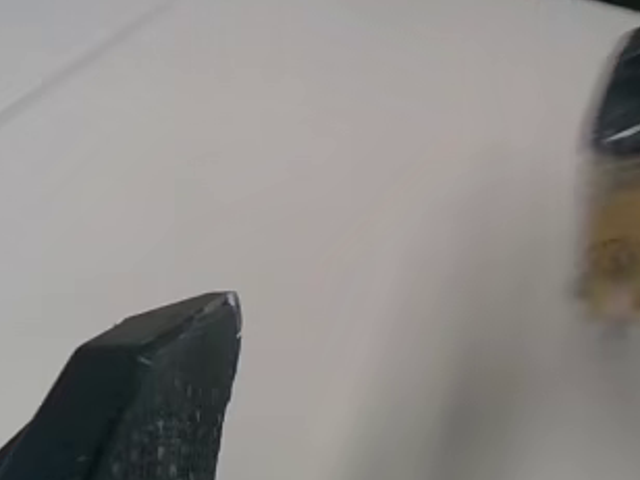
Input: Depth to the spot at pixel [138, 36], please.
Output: 42.3 centimetres
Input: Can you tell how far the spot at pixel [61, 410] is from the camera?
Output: 7.1 centimetres
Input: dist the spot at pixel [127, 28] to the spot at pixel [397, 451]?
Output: 28.1 centimetres
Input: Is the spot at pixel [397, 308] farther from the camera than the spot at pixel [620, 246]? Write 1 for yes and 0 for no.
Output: 1
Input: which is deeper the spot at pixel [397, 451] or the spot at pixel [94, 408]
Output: the spot at pixel [397, 451]
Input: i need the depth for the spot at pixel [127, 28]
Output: 42.8 centimetres
